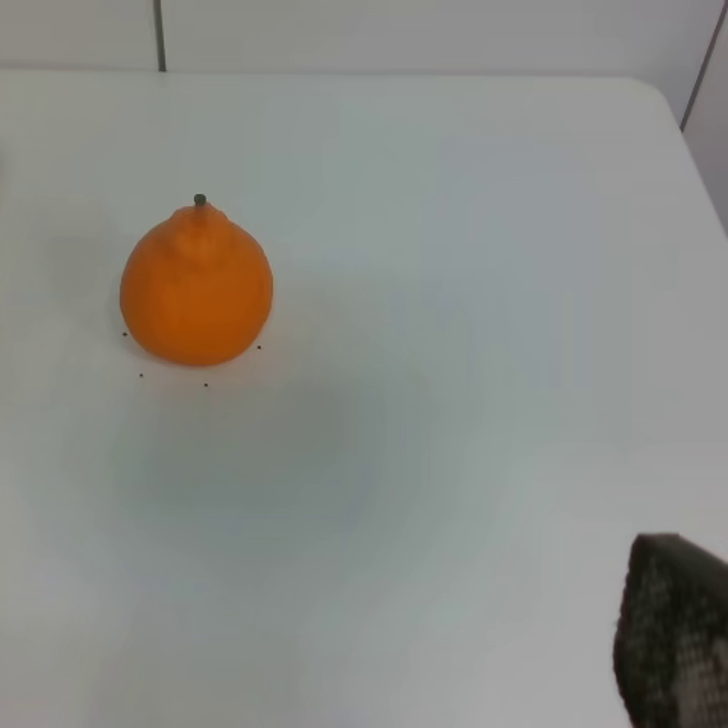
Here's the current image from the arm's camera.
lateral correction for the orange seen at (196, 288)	Left
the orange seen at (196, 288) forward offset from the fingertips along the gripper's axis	34 centimeters
